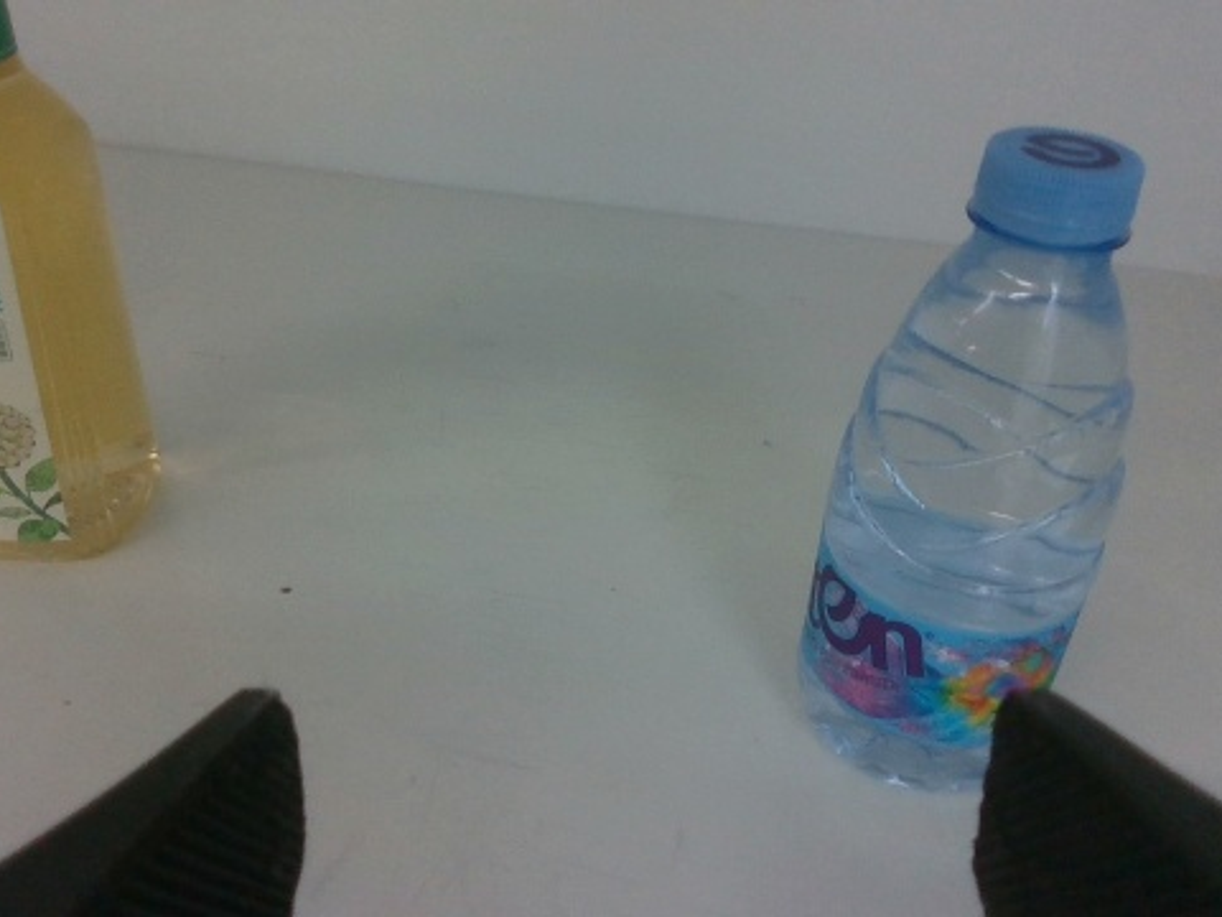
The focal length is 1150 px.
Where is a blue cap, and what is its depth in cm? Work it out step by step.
Pixel: (1060, 177)
Edges: (981, 170), (1135, 204)
Apparent span = √((1135 - 981)² + (204 - 170)²) = 158 px
Actual span ≈ 2.8 cm
Distance from the camera = focal length × actual span / apparent span = 1150 × 2.8 / 158 = 20.4 cm
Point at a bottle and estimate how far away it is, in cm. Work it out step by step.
Pixel: (981, 469)
Edges: (851, 419), (1118, 494)
Apparent span = √((1118 - 851)² + (494 - 419)²) = 277 px
Actual span ≈ 6.0 cm
Distance from the camera = focal length × actual span / apparent span = 1150 × 6.0 / 277 = 24.9 cm
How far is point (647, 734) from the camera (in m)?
0.315
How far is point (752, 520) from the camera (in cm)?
39.6
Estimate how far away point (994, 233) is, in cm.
22.1
